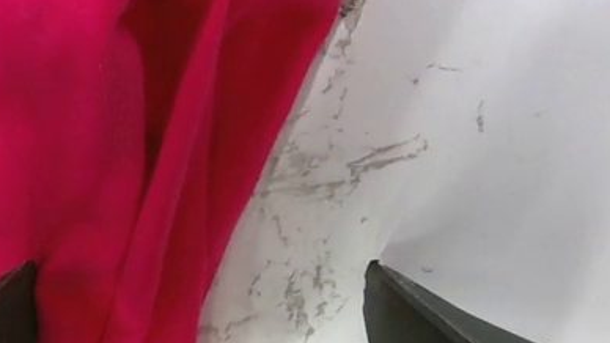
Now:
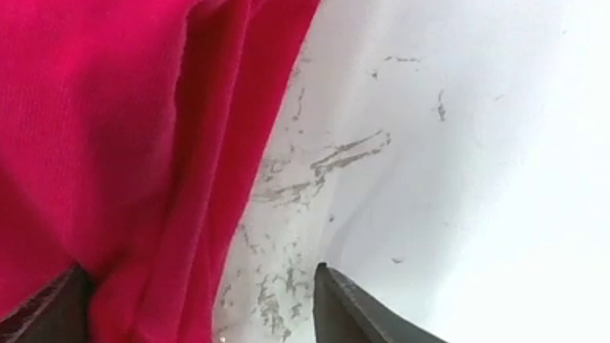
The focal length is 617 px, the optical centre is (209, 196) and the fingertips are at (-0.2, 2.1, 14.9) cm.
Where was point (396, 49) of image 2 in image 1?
[439, 58]
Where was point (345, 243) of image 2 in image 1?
[379, 244]
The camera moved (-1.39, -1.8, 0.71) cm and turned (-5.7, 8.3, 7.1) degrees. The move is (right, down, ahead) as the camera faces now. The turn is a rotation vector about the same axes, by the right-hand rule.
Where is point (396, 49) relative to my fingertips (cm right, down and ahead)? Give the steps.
Same point in image 1: (439, 58)
Lens distortion: small
Corrected for the turn = (439, 58) rotated by (5.7, -8.3, -7.1) degrees = (325, -23)
Parallax in y = -23 - 49 = -72 px
Pixels from centre = -23 - 196 = -219 px
Depth = (focal length · move down - pixels from centre · move ahead) / parallax = (617 · (-1.8) - (-219) · 0.71) / (-72) = (-1110.6 - (-155.49)) / (-72) = -955.11 / (-72) = 13.3 cm
Right of the camera = (x - centre x) · depth / focal length = (396 - 209) · 13.3 / 617 = 4.0 cm
Down from the camera = (y - centre y) · depth / focal length = (49 - 196) · 13.3 / 617 = -3.2 cm
Offset = (right, down, depth) - fingertips = (4.0, -3.2, 13.3) - (-0.2, 2.1, 14.9) = (4.2, -5.3, -1.6) cm
Would closing now pinch that exact spot? no
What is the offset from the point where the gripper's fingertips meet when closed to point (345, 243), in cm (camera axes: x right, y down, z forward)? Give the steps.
Same point in image 1: (379, 244)
Lens distortion: small
Corrected for the turn = (379, 244) rotated by (5.7, -8.3, -7.1) degrees = (287, 167)
Parallax in y = 167 - 243 = -76 px
Pixels from centre = 167 - 196 = -29 px
Depth = (focal length · move down - pixels from centre · move ahead) / parallax = (617 · (-1.8) - (-29) · 0.71) / (-76) = (-1110.6 - (-20.59)) / (-76) = -1090.01 / (-76) = 14.3 cm
Right of the camera = (x - centre x) · depth / focal length = (345 - 209) · 14.3 / 617 = 3.2 cm
Down from the camera = (y - centre y) · depth / focal length = (243 - 196) · 14.3 / 617 = 1.1 cm
Offset = (right, down, depth) - fingertips = (3.2, 1.1, 14.3) - (-0.2, 2.1, 14.9) = (3.4, -1.0, -0.6) cm
Would closing now pinch that exact spot? maybe
